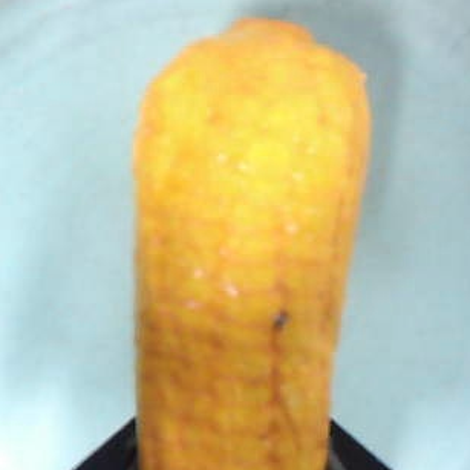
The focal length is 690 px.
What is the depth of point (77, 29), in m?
0.136
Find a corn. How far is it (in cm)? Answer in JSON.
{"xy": [248, 336], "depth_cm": 9.4}
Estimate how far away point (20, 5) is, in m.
0.133
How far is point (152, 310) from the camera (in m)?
0.098
